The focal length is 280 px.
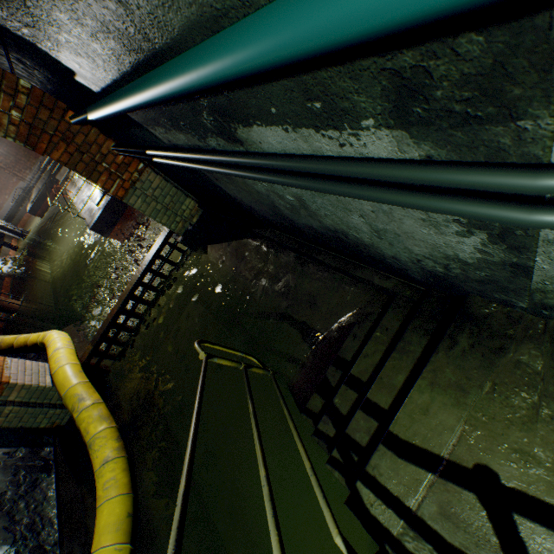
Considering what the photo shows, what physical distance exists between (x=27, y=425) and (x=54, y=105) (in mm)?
4688

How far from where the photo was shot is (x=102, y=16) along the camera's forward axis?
102cm

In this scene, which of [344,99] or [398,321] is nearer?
[344,99]

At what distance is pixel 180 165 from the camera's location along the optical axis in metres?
2.26

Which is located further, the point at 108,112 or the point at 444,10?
the point at 108,112

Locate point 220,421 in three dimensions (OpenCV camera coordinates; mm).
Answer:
(-728, 1862, 3557)

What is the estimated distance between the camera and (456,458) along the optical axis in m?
1.37

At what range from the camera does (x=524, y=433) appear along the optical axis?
127cm

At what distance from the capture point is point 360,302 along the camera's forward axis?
2580mm

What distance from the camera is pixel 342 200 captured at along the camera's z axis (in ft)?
4.70

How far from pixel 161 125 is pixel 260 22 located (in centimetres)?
174

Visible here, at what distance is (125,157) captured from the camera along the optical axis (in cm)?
390

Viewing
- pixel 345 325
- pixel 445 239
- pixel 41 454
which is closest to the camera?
pixel 445 239

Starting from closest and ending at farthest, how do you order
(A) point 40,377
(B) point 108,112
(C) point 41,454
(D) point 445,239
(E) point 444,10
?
(E) point 444,10, (D) point 445,239, (B) point 108,112, (C) point 41,454, (A) point 40,377

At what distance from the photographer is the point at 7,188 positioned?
115 feet

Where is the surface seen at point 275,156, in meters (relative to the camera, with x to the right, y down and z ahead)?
(-0.01, -0.55, 1.26)

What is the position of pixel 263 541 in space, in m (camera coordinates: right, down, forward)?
(-0.13, 2.56, 2.68)

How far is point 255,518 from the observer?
9.22ft

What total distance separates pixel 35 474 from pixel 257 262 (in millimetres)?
4314

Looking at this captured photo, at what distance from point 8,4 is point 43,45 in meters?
0.37

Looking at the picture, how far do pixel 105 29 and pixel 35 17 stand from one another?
0.58 meters

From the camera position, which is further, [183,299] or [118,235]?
[118,235]

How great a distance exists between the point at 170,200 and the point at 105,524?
4258 millimetres
